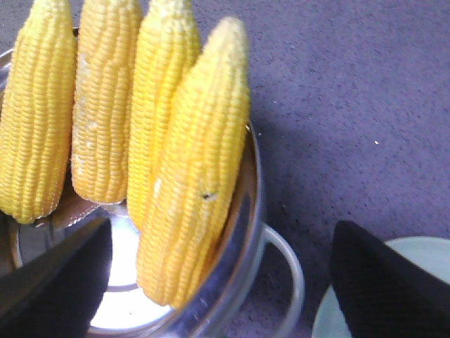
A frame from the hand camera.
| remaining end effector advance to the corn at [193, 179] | 0.080 m |
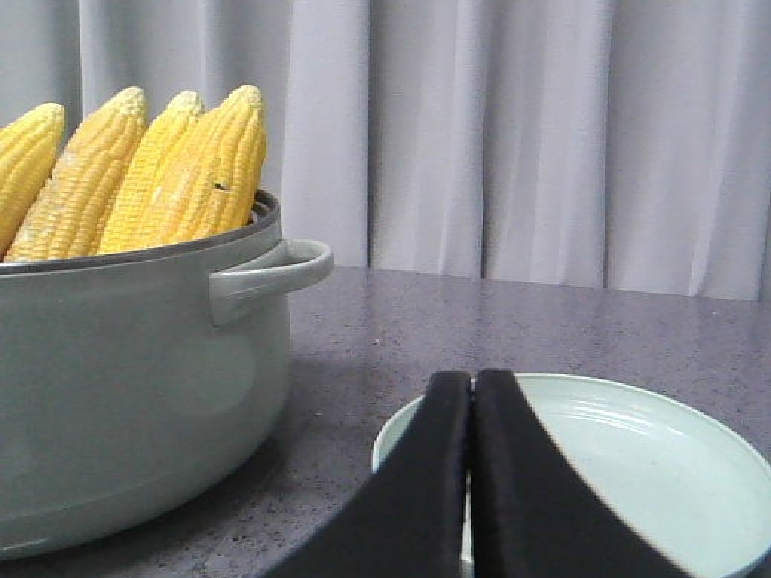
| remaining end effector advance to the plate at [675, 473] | 0.215 m |
